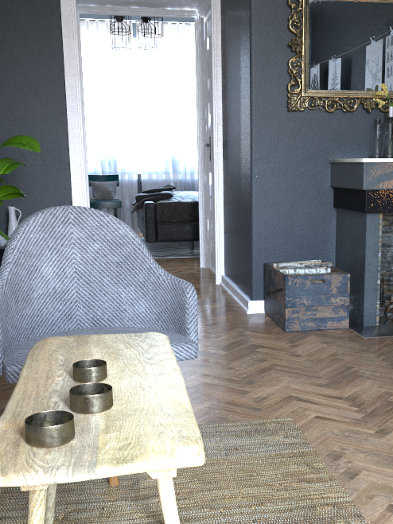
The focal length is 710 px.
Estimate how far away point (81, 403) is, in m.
1.183
